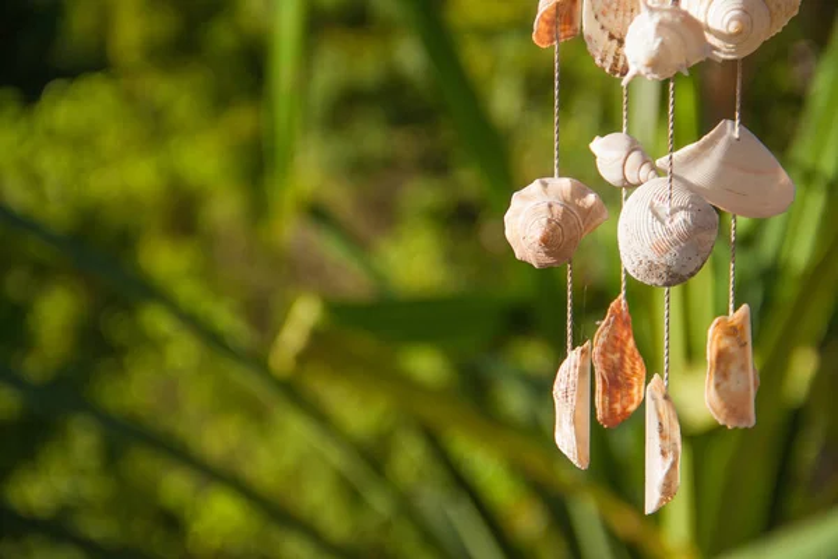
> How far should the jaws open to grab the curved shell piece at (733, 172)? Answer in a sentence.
The true width of the curved shell piece at (733, 172) is 2.7 centimeters.
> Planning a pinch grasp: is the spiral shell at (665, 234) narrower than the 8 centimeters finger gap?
yep
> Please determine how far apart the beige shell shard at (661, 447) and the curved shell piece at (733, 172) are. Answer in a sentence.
Going straight from the beige shell shard at (661, 447) to the curved shell piece at (733, 172) covers 9.6 centimeters.
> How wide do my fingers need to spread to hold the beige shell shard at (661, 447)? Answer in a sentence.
The span of the beige shell shard at (661, 447) from edge to edge is 1.2 centimeters.
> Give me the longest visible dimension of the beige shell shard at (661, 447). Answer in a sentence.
The longest side of the beige shell shard at (661, 447) is approximately 4.4 centimeters.
